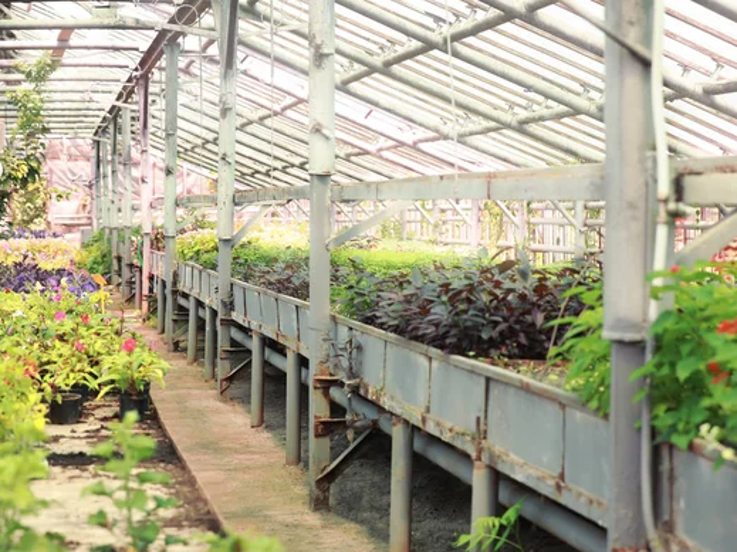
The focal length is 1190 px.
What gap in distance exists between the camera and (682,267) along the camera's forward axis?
288cm

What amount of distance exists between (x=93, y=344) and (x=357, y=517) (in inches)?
125

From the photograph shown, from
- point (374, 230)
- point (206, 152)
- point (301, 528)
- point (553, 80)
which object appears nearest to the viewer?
point (301, 528)

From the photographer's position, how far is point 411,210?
20090 millimetres

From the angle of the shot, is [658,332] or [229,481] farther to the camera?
[229,481]

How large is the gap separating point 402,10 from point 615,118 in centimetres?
708

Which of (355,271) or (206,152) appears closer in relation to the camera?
(355,271)

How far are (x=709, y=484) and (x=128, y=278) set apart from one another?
17.9 metres

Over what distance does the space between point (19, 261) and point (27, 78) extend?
386 cm

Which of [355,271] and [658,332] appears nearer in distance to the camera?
[658,332]

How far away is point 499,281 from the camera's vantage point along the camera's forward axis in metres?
4.93

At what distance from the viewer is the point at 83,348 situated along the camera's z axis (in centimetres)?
831

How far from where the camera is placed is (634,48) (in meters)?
3.08

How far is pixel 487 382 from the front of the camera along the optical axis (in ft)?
13.2

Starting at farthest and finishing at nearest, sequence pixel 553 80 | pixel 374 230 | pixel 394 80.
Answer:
pixel 374 230, pixel 394 80, pixel 553 80

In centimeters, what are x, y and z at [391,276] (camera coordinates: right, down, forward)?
(12, 0, 642)

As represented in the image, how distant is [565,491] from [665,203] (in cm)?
94

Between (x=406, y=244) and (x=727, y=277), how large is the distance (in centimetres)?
805

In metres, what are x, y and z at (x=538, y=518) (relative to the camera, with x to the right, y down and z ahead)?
(0.56, 0.80, 3.94)

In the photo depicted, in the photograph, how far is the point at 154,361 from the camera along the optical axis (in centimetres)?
863

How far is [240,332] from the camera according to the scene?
32.6ft

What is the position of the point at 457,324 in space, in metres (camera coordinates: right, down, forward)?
(0.35, 0.19, 4.60)

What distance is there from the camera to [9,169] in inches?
705
